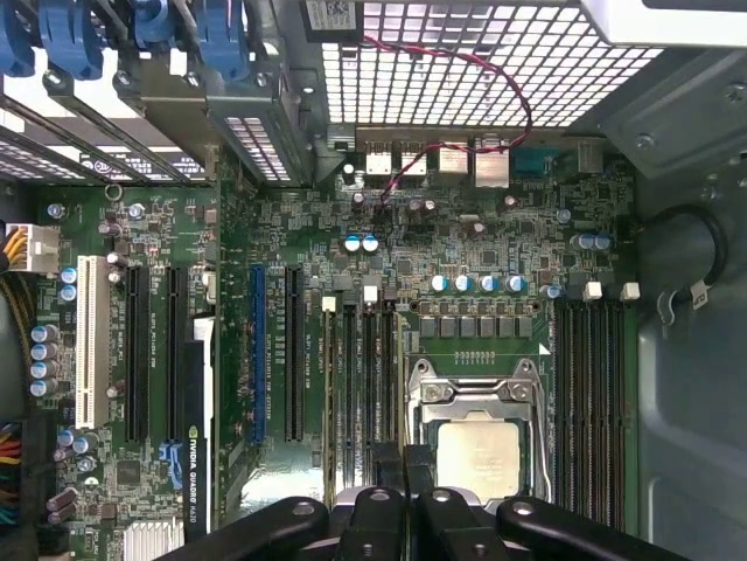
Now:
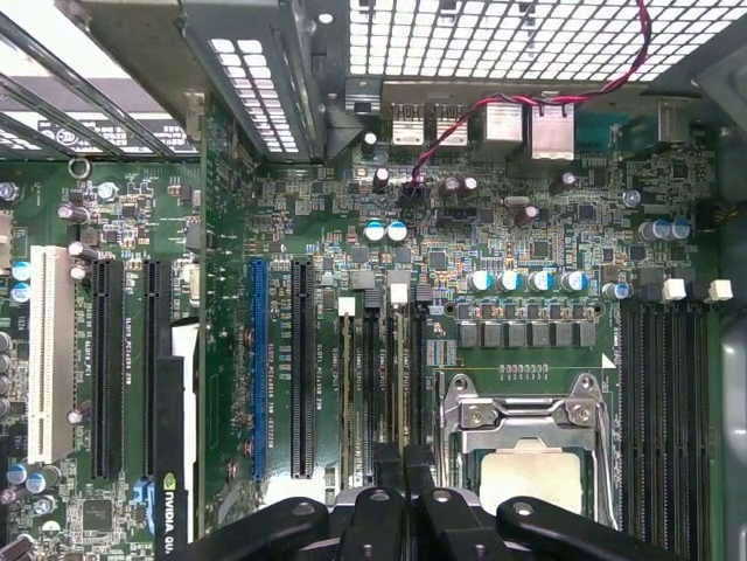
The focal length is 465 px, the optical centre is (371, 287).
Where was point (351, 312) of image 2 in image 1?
[332, 309]
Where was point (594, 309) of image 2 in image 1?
[533, 306]
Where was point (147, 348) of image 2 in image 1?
[169, 338]
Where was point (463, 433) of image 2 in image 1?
[424, 406]
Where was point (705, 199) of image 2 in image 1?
[624, 216]
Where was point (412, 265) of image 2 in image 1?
[383, 271]
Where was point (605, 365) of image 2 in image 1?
[541, 352]
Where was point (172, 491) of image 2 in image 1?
[195, 439]
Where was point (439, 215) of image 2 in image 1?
[405, 230]
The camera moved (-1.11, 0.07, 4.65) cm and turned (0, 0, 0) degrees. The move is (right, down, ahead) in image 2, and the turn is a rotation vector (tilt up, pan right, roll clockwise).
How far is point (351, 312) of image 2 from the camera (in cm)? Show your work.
In image 1: (332, 309)
Lens distortion: small
With the camera's turn undone = (332, 309) rotated by (0, 0, 0) degrees = (332, 309)
Disparity in x = 332 − 351 = -19 px
Pixels from centre = 332 − 371 = -39 px
Depth = (focal length × move right − pixels from centre × move ahead) / disparity = (465 × (-1.11) − (-39) × 4.65) / (-19) = (-516.15 − (-181.35)) / (-19) = -334.8 / (-19) = 17.6 cm
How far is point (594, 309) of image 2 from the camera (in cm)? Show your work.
In image 1: (533, 306)
Lens distortion: small
With the camera's turn undone = (533, 306) rotated by (0, 0, 0) degrees = (533, 306)
Disparity in x = 533 − 594 = -61 px
Pixels from centre = 533 − 371 = 162 px
Depth = (focal length × move right − pixels from centre × move ahead) / disparity = (465 × (-1.11) − 162 × 4.65) / (-61) = (-516.15 − 753.3) / (-61) = -1269.45 / (-61) = 20.8 cm
